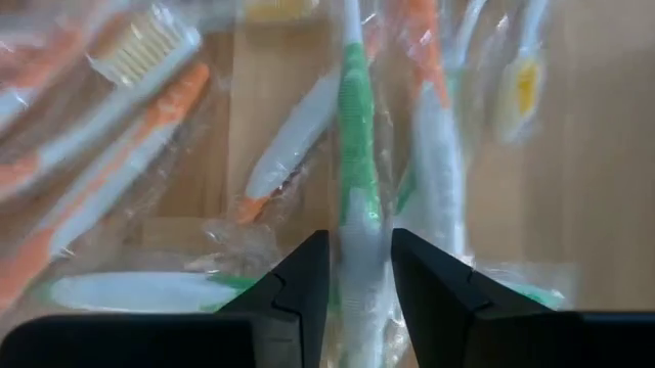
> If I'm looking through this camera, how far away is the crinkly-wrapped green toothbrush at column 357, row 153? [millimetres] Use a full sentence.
Measured from the camera, the crinkly-wrapped green toothbrush at column 357, row 153 is 112 millimetres away.
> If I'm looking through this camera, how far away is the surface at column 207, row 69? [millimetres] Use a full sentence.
Measured from the camera, the surface at column 207, row 69 is 116 millimetres away.
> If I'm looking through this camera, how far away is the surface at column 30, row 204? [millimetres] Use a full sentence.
Measured from the camera, the surface at column 30, row 204 is 108 millimetres away.
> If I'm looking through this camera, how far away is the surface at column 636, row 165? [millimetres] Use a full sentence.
Measured from the camera, the surface at column 636, row 165 is 138 millimetres away.
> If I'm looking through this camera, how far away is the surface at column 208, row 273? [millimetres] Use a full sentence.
Measured from the camera, the surface at column 208, row 273 is 117 millimetres away.
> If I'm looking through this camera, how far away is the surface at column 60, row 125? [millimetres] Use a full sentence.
Measured from the camera, the surface at column 60, row 125 is 109 millimetres away.
